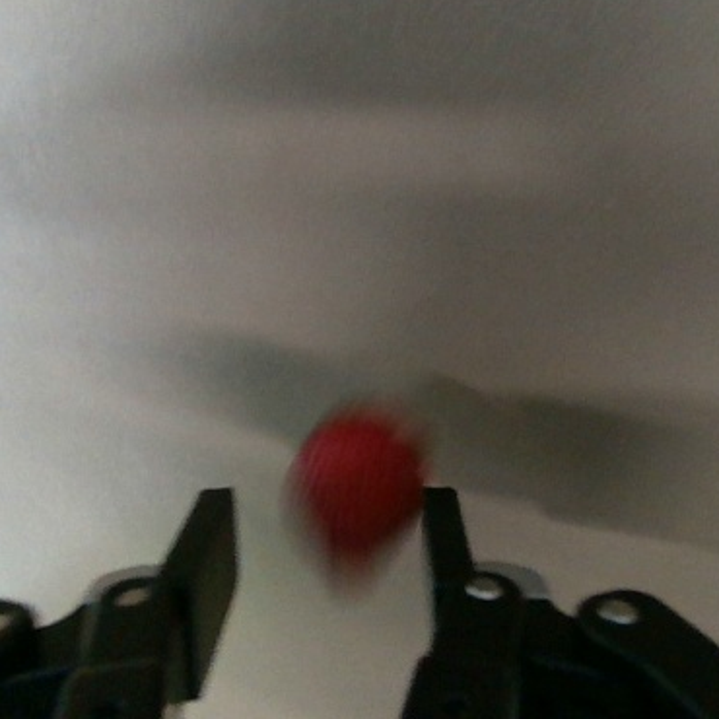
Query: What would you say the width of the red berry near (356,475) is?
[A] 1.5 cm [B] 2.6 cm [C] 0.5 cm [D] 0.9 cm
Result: B
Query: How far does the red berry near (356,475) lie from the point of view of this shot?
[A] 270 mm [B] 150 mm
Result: B
